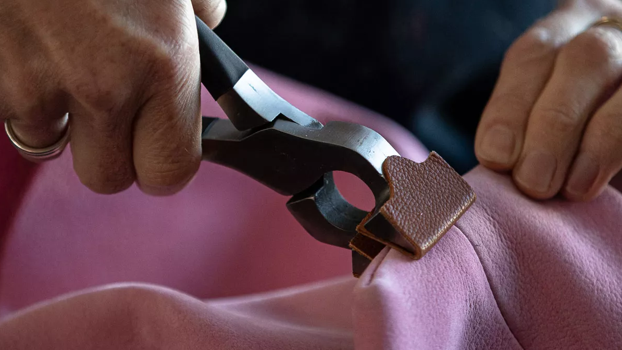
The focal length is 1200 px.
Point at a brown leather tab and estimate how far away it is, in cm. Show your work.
Location: (424, 200)
Edges: (413, 255), (433, 152)
Size in the image = sqrt((433 - 413)^2 + (255 - 152)^2) = 105 px
Actual size: about 2.6 cm
Distance = focal length * actual size / size in the image = 1200 * 2.6 / 105 = 29.7 cm
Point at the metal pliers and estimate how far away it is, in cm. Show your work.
Location: (315, 160)
Edges: (201, 79), (435, 240)
Size in the image = sqrt((435 - 201)^2 + (240 - 79)^2) = 284 px
Actual size: about 7.4 cm
Distance = focal length * actual size / size in the image = 1200 * 7.4 / 284 = 31.3 cm
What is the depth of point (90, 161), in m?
0.321
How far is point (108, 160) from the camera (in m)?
0.319
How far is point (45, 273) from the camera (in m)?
0.369
